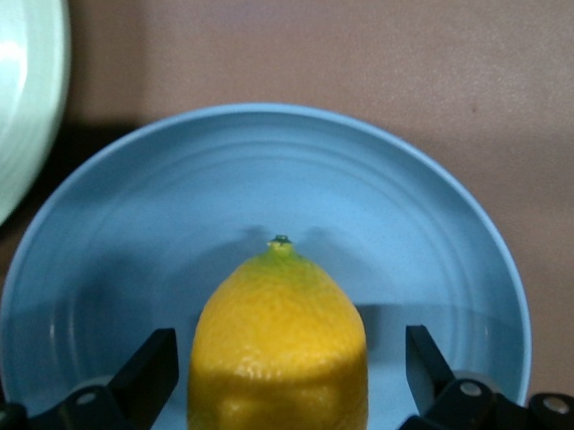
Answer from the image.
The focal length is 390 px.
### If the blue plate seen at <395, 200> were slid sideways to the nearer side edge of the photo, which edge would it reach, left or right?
right

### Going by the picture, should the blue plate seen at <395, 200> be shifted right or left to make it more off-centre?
right

